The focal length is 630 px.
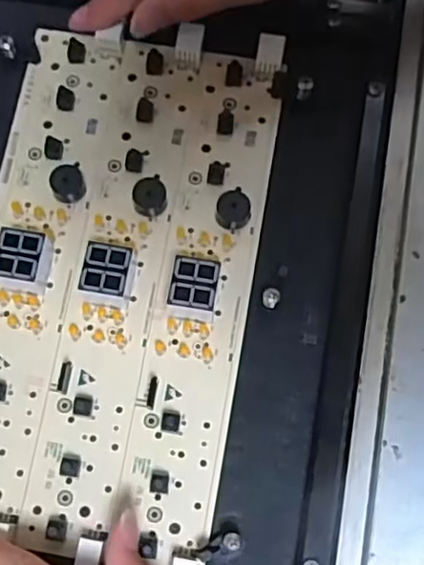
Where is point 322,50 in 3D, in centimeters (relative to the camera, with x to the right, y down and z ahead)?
(5.6, -11.7, 35.5)

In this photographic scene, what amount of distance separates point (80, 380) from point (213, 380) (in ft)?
0.202

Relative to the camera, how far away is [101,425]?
0.279m

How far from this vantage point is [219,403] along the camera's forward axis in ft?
0.933

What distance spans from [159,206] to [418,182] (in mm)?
125

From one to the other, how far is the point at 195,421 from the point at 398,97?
0.192 m

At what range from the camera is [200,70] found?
34.6 centimetres

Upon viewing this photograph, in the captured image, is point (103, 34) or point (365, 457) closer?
point (365, 457)

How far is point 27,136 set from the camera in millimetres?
329

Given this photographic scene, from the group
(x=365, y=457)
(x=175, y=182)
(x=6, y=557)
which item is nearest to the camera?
(x=6, y=557)

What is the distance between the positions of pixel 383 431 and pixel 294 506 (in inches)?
2.00

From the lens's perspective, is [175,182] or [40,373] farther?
[175,182]

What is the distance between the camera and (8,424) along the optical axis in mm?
278

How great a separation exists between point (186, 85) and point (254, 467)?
0.197 meters

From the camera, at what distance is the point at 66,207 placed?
0.315 metres

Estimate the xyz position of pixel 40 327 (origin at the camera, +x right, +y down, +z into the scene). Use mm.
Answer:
(-82, 23, 295)

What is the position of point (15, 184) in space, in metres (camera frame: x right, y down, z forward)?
(-0.098, -0.047, 0.319)

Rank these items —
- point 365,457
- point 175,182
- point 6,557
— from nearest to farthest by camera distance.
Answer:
point 6,557
point 365,457
point 175,182

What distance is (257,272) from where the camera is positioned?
30.7 cm

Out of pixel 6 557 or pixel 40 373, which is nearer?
pixel 6 557

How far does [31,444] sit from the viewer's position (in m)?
0.275

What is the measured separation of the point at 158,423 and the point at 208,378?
32 mm

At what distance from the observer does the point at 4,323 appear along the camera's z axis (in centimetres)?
29.3
